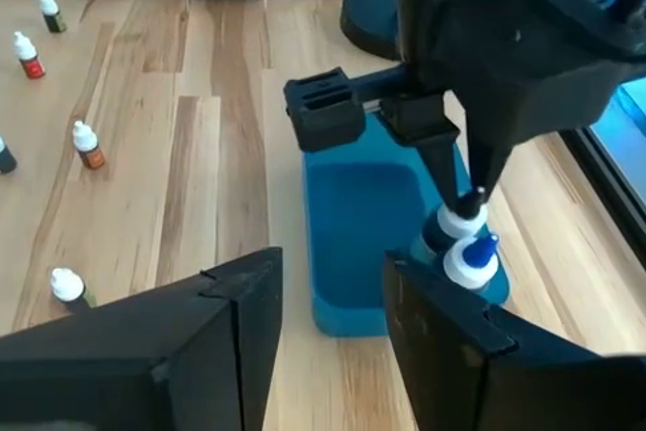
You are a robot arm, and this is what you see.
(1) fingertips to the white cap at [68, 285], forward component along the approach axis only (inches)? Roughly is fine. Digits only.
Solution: 6
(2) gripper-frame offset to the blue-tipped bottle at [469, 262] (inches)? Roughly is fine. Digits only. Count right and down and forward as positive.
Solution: (+3, +3, +5)
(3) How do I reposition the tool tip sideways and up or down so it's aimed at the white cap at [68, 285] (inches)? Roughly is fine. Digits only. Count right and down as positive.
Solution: (-6, +4)
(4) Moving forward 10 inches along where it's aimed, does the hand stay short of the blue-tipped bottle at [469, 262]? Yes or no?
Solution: No.
